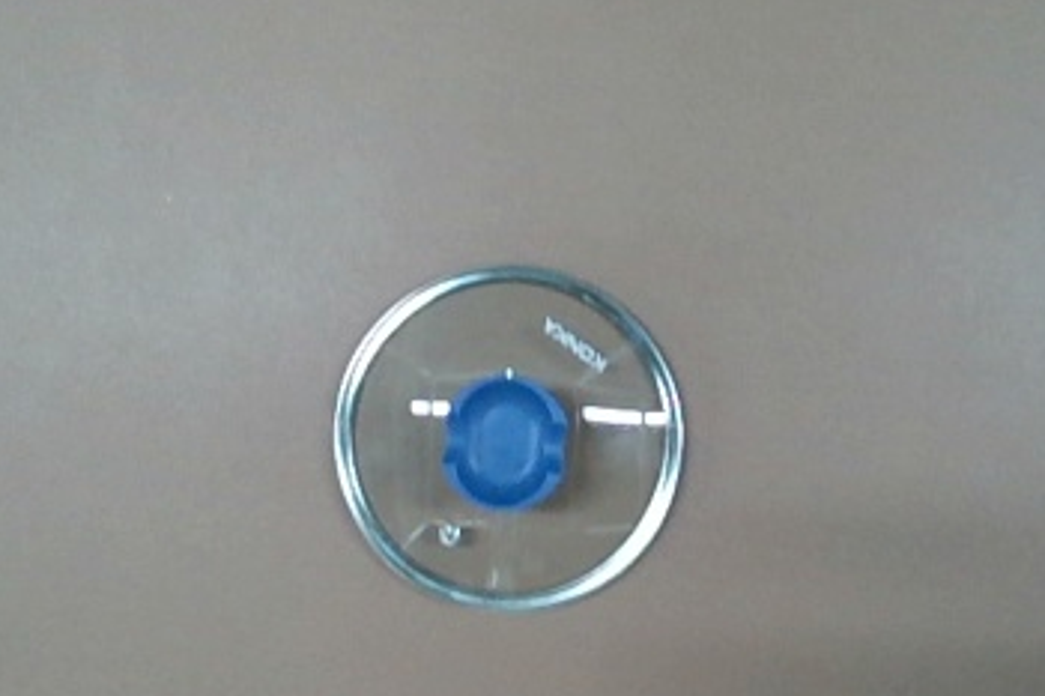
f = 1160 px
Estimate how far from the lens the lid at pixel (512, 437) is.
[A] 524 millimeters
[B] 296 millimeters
[A] 524 millimeters
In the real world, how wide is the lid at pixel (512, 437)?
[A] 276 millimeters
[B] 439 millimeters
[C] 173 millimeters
[C] 173 millimeters
